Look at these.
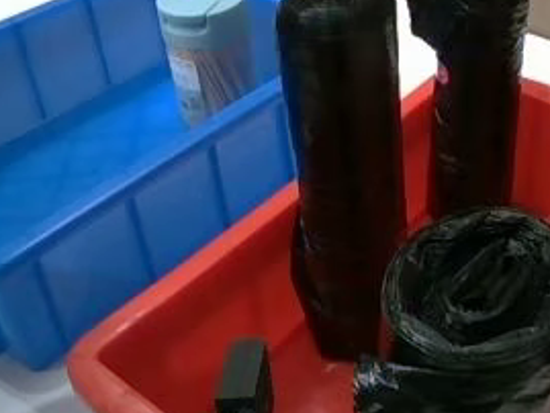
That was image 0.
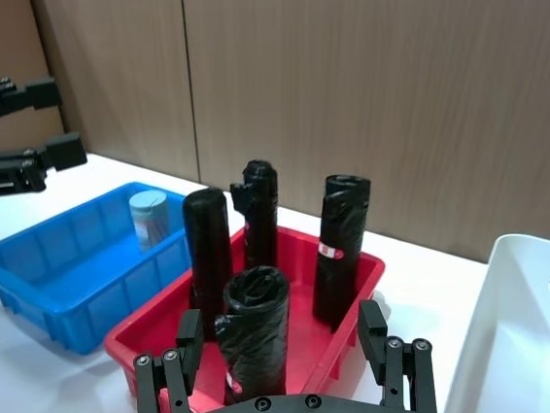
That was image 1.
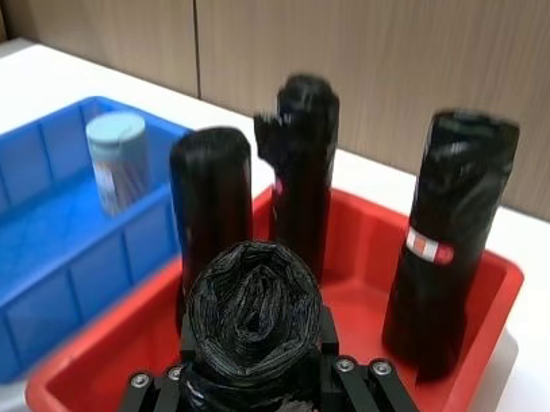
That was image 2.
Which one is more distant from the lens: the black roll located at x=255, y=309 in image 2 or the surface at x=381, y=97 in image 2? the surface at x=381, y=97 in image 2
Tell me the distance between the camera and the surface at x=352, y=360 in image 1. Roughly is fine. 0.39 m
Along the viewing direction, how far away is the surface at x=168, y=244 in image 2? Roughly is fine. 0.42 m
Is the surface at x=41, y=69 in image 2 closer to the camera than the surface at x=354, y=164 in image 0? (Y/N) N
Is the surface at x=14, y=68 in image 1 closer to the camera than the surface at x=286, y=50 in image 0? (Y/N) N
